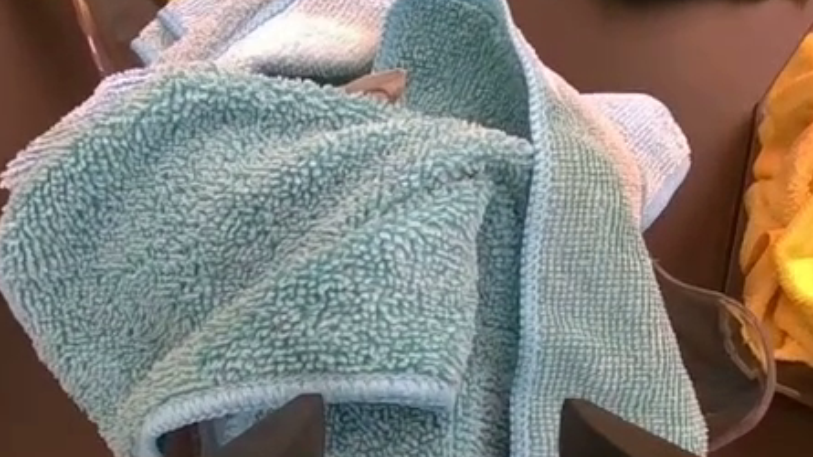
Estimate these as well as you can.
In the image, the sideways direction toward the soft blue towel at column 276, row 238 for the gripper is left.
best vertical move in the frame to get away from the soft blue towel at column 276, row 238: down
